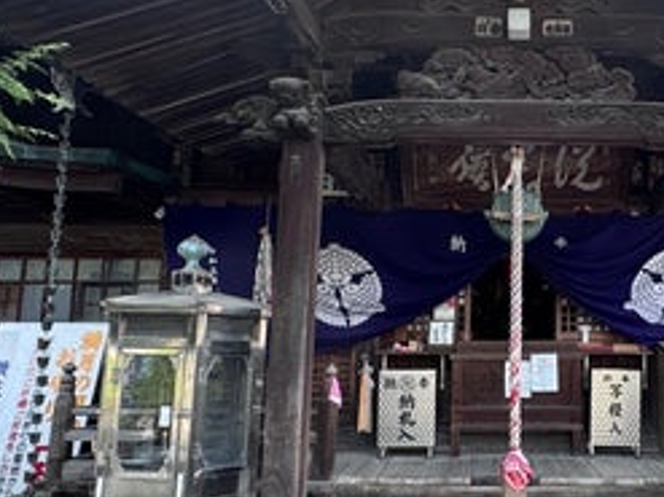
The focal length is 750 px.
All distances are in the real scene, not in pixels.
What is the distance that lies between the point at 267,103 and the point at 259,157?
3.16m

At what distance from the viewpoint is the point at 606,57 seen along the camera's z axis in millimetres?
5679

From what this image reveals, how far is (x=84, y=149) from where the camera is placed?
360 inches

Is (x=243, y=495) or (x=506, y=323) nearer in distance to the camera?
(x=243, y=495)

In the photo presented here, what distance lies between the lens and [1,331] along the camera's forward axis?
9.39 meters

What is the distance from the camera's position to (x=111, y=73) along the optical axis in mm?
6262

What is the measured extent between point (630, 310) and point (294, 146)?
4021mm

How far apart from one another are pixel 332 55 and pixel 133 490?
3.54 meters

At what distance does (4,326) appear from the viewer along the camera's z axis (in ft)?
31.0

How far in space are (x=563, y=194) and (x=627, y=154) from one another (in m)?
0.92

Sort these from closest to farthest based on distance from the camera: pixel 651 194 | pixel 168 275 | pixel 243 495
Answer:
pixel 243 495, pixel 651 194, pixel 168 275

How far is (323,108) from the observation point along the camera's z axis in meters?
5.72

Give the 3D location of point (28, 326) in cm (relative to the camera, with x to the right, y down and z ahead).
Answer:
(-314, 86, 948)

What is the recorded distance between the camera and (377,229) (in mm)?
8237

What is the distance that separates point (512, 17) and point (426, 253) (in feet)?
10.7

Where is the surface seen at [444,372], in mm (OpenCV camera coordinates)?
(1455, 1561, 9376)

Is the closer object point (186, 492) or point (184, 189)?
point (186, 492)

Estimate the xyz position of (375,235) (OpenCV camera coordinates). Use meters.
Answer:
(0.52, -0.15, 8.23)

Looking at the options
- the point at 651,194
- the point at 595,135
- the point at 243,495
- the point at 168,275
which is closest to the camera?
the point at 595,135

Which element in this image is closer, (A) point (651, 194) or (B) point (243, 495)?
(B) point (243, 495)

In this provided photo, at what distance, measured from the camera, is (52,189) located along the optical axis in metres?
9.31

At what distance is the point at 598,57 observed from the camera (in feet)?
18.1

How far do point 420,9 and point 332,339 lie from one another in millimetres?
3831
